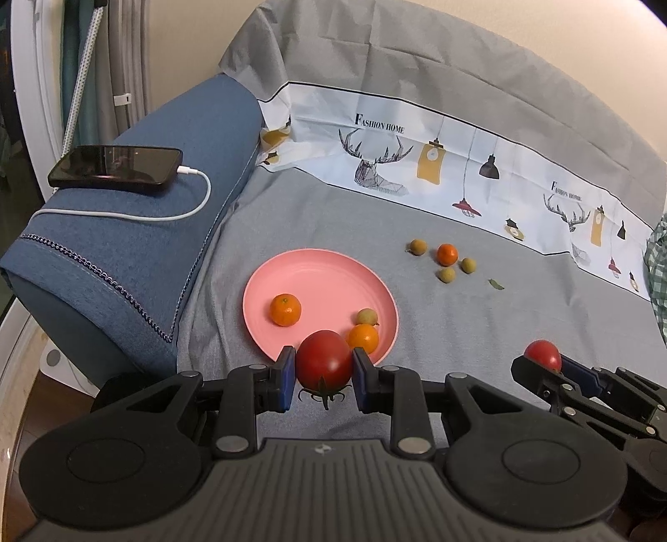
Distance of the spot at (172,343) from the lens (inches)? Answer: 11.7 in
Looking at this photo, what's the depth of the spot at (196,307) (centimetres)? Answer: 35.5 cm
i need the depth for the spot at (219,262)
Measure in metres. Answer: 0.398 m
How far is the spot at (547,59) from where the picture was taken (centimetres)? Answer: 57.0 cm
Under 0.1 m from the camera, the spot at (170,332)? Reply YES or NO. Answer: NO
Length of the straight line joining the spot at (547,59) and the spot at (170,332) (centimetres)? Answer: 113.9 cm
